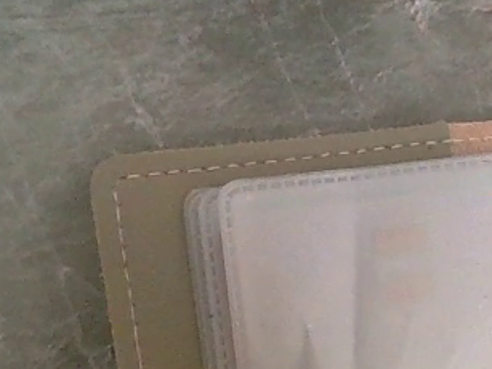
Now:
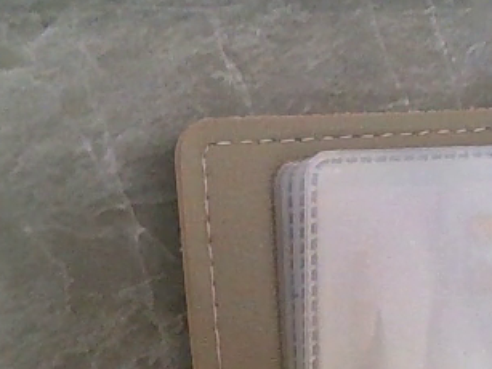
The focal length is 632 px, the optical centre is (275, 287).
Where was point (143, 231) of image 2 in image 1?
[68, 270]
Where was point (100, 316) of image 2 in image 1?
[32, 351]
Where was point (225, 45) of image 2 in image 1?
[134, 92]
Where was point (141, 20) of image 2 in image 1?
[53, 75]
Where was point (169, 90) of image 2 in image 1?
[83, 138]
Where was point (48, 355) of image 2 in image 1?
out of view
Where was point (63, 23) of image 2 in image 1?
out of view
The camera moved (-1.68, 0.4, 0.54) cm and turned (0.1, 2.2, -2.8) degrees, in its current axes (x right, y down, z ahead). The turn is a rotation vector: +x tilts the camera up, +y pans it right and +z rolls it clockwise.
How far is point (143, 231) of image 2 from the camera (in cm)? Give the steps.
Match in image 1: (68, 270)
Lens distortion: small
Corrected for the turn = (68, 270) rotated by (-0.1, -2.2, 2.8) degrees = (42, 260)
Disparity in x = 42 − 143 = -101 px
Pixels from centre = 42 − 275 = -233 px
Depth = (focal length × move right − pixels from centre × move ahead) / disparity = (632 × (-1.68) − (-233) × 0.54) / (-101) = (-1061.76 − (-125.82)) / (-101) = -935.94 / (-101) = 9.3 cm
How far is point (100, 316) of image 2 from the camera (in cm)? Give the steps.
Match in image 1: (32, 351)
Lens distortion: small
Corrected for the turn = (32, 351) rotated by (-0.1, -2.2, 2.8) degrees = (1, 340)
Disparity in x = 1 − 100 = -99 px
Pixels from centre = 1 − 275 = -274 px
Depth = (focal length × move right − pixels from centre × move ahead) / disparity = (632 × (-1.68) − (-274) × 0.54) / (-99) = (-1061.76 − (-147.96)) / (-99) = -913.8 / (-99) = 9.2 cm
